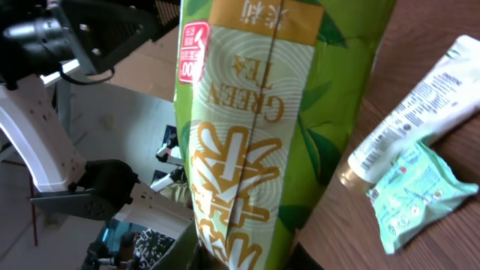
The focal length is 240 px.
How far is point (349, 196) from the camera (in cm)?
38.9
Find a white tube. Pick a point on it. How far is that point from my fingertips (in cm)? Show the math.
Where the fingertips would meet: pixel (237, 223), depth ≈ 9.5 cm
White tube: pixel (440, 103), depth ≈ 25.2 cm
Ahead = object depth - fingertip depth = 25.2 - 9.5 = 15.7 cm
Right of the fingertips ≈ 21.2 cm
Down from the fingertips ≈ -6.6 cm
Distance = √(ahead² + right² + down²) = √(15.7² + 21.2² + (-6.6)²) = 27.2 cm
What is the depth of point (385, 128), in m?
0.288
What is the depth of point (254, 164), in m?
0.071
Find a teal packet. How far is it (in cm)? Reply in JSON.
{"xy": [418, 192], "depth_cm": 25.5}
